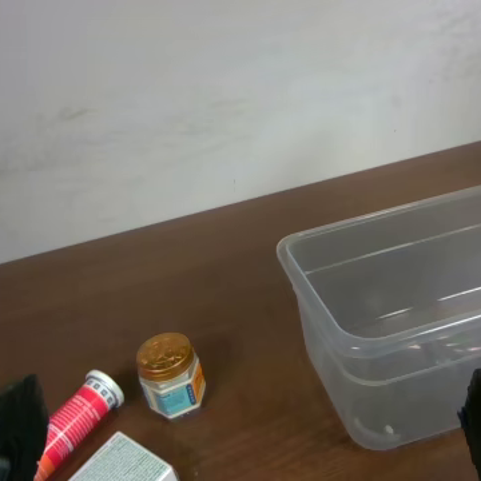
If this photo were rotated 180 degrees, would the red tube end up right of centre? Yes.
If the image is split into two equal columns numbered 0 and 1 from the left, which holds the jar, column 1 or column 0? Column 0.
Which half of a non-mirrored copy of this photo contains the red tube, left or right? Left.
